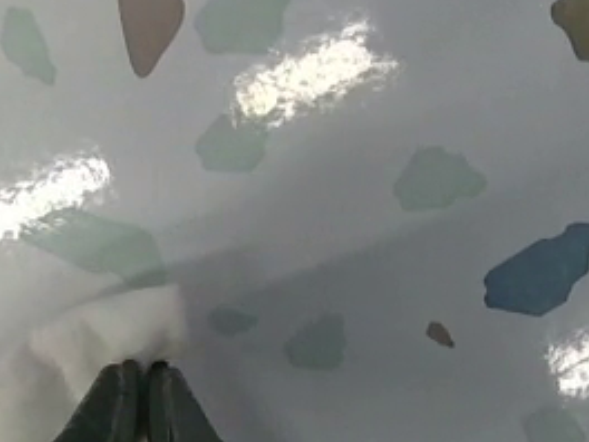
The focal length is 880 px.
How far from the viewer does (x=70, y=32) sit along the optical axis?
151 millimetres

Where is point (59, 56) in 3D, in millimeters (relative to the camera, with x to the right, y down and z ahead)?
(-41, -29, 152)

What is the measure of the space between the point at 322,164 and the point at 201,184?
21 millimetres

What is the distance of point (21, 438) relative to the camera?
0.166 meters

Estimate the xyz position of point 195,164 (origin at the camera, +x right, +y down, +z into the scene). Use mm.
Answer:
(-17, -10, 152)

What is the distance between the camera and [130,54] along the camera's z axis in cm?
15.0

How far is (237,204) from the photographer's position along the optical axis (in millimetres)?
152

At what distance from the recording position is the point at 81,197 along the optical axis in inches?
6.16

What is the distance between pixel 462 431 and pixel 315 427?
2.5cm

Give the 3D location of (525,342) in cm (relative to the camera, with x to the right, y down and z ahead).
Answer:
(3.7, 2.0, 15.0)

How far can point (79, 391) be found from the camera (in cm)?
16.3

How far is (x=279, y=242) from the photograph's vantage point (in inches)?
6.01

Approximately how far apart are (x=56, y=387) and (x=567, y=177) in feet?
0.319

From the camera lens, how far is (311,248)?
152 mm

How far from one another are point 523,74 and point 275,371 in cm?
6.4

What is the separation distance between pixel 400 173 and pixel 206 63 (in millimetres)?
37

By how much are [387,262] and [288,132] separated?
1.06 inches

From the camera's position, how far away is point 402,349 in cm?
15.3
